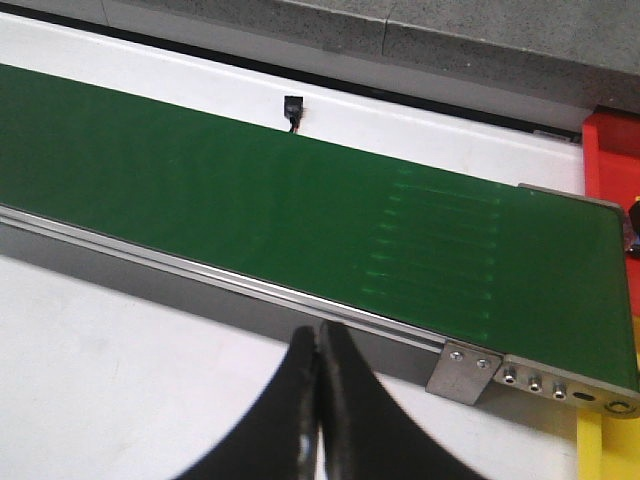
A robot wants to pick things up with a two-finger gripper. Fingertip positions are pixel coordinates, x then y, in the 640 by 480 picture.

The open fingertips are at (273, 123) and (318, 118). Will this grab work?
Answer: No

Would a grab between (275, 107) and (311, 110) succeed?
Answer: Yes

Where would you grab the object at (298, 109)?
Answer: [[271, 116], [316, 112]]

